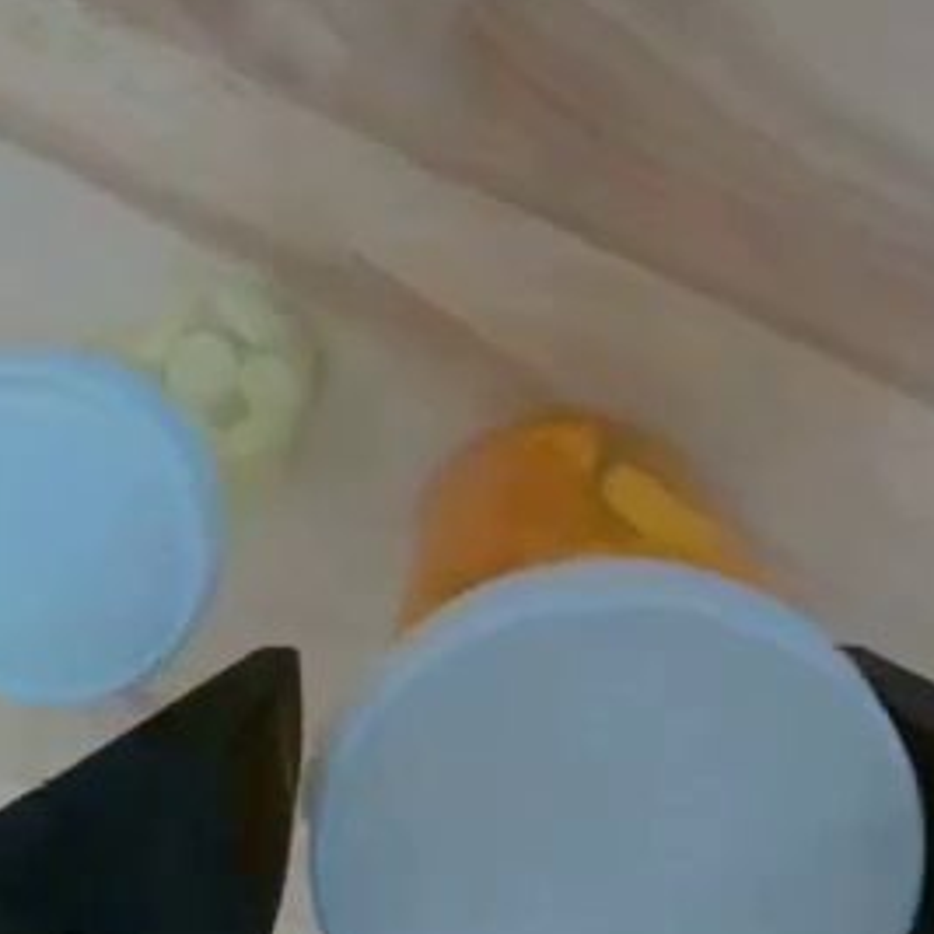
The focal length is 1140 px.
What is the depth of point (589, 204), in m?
0.128
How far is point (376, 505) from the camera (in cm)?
14.0
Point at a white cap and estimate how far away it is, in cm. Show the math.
Location: (624, 809)
Edges: (316, 837), (921, 837)
Span in pixels = 921 − 316 = 605 px
Actual span ≈ 4.2 cm
Depth = focal length × actual span / span in pixels = 1140 × 4.2 / 605 = 7.9 cm
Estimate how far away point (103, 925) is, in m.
0.061
